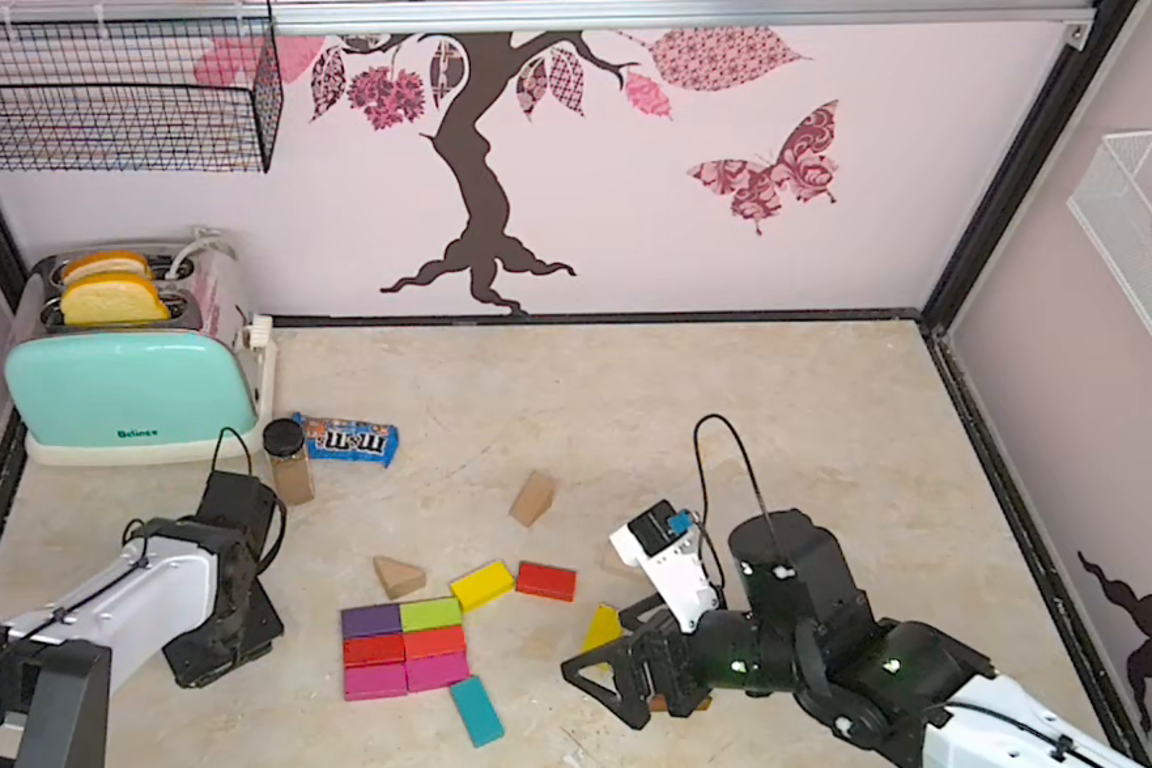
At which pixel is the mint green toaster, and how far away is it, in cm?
(131, 347), 97.0 cm
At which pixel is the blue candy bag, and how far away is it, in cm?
(335, 438), 110.0 cm
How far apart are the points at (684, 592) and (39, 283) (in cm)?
77.0
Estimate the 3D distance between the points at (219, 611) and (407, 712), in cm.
29.5
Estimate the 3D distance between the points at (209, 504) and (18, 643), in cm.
28.8
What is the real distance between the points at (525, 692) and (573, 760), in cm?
7.6
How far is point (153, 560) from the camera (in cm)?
63.1
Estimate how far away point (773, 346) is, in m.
1.214
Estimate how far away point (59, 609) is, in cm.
54.3
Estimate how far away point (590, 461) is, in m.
1.096
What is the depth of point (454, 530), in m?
1.036
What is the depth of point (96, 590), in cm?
55.9
